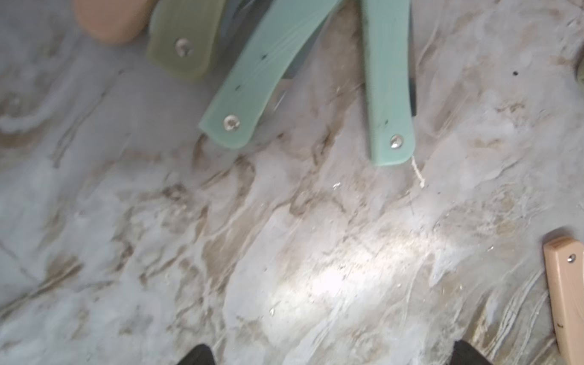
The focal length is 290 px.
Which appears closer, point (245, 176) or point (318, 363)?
point (245, 176)

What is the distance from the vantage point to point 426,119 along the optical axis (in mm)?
140

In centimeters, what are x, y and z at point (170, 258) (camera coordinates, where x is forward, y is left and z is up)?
(15.9, 6.2, -3.8)

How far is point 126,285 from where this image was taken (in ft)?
0.54

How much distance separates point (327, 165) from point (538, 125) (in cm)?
11.7

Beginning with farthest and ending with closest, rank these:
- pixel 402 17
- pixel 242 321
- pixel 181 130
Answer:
1. pixel 242 321
2. pixel 181 130
3. pixel 402 17

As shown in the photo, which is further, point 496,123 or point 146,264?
point 146,264

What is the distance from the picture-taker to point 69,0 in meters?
0.13

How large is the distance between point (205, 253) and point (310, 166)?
2.74 inches

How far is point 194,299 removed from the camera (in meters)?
0.17

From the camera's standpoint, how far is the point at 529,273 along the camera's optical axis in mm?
159

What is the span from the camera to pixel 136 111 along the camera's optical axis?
143 millimetres

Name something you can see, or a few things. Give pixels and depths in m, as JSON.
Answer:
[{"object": "mint knives", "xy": [281, 43], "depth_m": 0.125}]

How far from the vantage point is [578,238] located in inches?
6.04

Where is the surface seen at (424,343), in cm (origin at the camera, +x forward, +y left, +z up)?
(17.1, -8.6, -9.7)

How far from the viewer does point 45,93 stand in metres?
0.14

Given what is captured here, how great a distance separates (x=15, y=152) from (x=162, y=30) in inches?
3.54

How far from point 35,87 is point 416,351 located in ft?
0.78
